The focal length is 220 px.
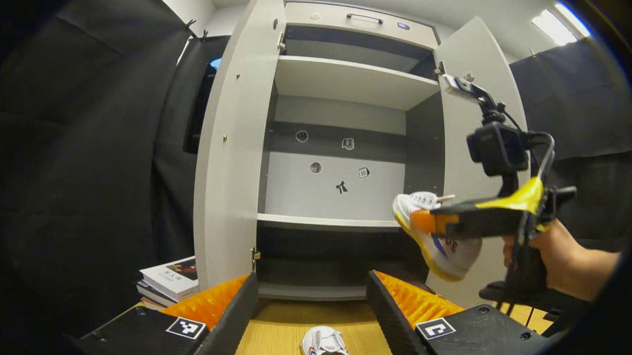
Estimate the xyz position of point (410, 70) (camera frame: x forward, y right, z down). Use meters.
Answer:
(0.668, 0.348, -0.452)

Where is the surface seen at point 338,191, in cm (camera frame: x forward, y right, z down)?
(72.7, 7.6, 5.2)

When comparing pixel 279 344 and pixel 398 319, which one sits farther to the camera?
pixel 279 344

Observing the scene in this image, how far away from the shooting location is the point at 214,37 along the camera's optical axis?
932 millimetres

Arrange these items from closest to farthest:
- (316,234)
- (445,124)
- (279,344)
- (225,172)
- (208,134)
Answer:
(208,134), (225,172), (279,344), (445,124), (316,234)

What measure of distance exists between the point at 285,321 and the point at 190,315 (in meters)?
0.505

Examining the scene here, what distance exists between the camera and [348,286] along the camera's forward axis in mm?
487

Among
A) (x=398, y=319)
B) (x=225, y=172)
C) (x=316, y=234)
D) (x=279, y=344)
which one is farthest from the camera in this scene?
(x=316, y=234)

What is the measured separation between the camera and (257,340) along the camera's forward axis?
0.352 metres

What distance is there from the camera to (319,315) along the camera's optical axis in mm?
490

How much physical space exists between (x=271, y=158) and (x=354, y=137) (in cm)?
29.0

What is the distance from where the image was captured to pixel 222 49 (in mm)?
932

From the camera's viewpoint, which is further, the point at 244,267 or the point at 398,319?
the point at 244,267

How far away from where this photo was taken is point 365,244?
69.4 centimetres

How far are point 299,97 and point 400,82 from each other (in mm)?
343

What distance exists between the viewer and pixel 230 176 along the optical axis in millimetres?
279

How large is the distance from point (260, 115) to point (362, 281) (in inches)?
20.52

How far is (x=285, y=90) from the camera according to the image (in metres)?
0.683

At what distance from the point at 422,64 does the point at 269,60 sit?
516mm

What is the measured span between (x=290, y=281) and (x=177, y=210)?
0.678 metres

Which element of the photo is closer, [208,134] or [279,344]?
[208,134]

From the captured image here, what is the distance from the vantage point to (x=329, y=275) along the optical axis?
0.552 meters

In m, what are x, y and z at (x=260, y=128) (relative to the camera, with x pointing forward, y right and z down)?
(0.425, -0.113, -0.114)
